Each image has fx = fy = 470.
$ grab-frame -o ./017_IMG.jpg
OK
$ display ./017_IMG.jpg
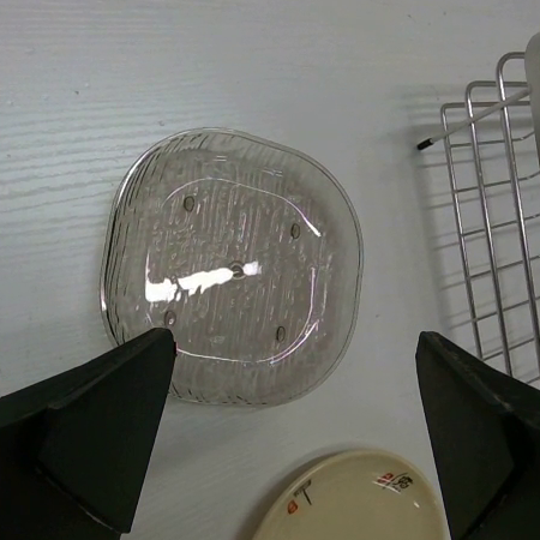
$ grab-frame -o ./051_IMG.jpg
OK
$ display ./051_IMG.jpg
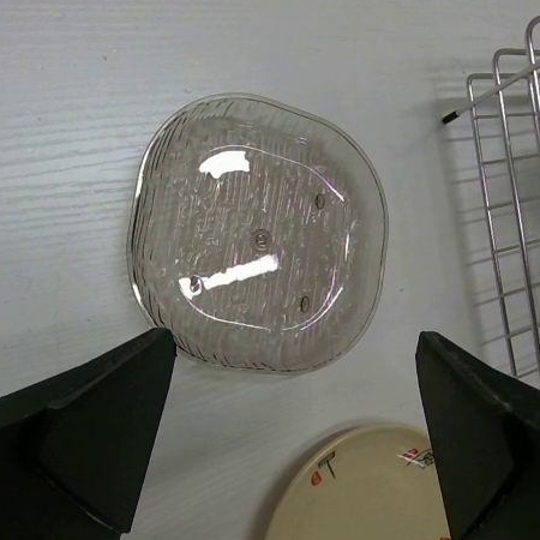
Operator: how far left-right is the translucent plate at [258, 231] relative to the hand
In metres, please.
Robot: Left 0.024 m
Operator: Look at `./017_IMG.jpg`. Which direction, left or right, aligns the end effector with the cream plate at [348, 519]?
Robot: Right
